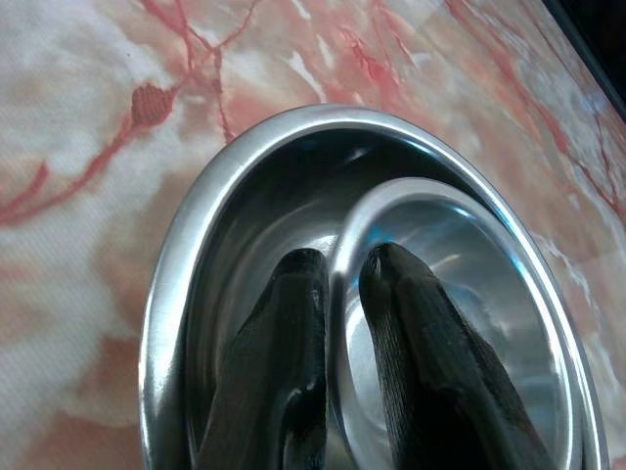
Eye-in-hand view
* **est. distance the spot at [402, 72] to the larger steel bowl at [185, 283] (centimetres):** 23.2
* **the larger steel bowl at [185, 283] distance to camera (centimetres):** 9.8
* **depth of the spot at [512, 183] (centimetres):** 31.1
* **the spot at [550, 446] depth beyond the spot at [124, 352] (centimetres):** 3.5
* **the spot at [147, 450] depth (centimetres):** 8.3
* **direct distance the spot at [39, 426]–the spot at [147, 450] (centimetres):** 3.1
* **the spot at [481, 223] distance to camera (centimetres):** 15.4
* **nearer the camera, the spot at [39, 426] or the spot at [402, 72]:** spot at [39, 426]
